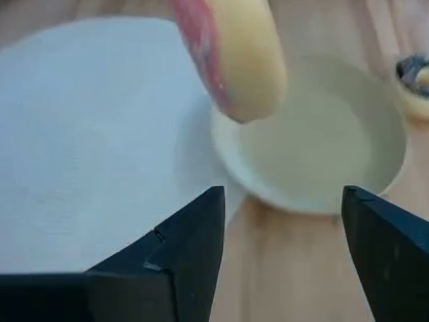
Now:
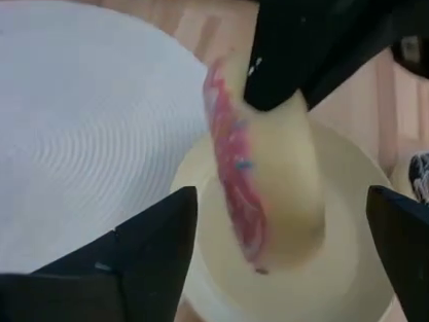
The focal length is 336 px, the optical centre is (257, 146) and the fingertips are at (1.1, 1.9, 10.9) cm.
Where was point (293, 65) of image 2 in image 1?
out of view
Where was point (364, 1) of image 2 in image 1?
out of view
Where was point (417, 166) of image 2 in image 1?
[402, 66]
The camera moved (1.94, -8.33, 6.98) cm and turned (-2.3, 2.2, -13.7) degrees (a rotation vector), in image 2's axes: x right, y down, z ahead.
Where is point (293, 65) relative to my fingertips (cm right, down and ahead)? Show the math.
In image 1: out of view, so can't triangulate
Depth ≈ 10.1 cm
Right of the camera = (x − centre x) × depth ÷ focal length = (293 − 257) × 10.1 ÷ 336 = 1.1 cm
Down from the camera = (y − centre y) × depth ÷ focal length = (65 − 146) × 10.1 ÷ 336 = -2.4 cm
From the fingertips = (right, down, depth) − fingertips = (1.1, -2.4, 10.1) − (1.1, 1.9, 10.9) = (0.0, -4.3, -0.8) cm
Between the fingers? no
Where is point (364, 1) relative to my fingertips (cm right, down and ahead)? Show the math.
In image 1: out of view, so can't triangulate
Depth ≈ 9.9 cm
Right of the camera = (x − centre x) × depth ÷ focal length = (364 − 257) × 9.9 ÷ 336 = 3.2 cm
Down from the camera = (y − centre y) × depth ÷ focal length = (1 − 146) × 9.9 ÷ 336 = -4.3 cm
From the fingertips = (right, down, depth) − fingertips = (3.2, -4.3, 9.9) − (1.1, 1.9, 10.9) = (2.1, -6.2, -1.0) cm
Between the fingers? no
